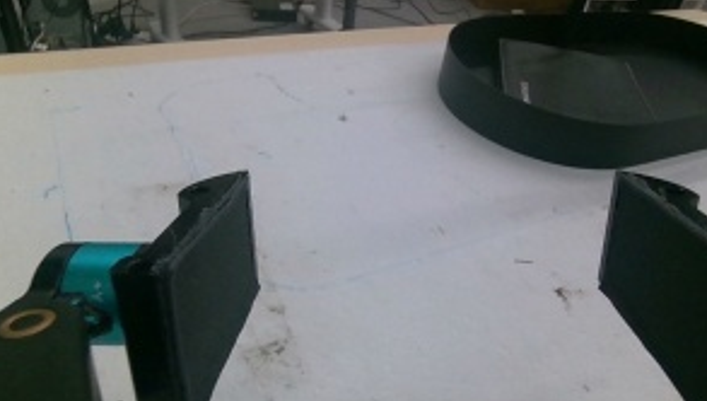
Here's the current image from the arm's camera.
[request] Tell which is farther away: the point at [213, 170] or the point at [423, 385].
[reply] point at [213, 170]
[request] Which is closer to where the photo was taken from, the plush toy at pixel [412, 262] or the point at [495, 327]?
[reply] Not visible
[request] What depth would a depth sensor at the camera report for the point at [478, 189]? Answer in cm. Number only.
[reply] 26.5
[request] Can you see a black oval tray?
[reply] Yes
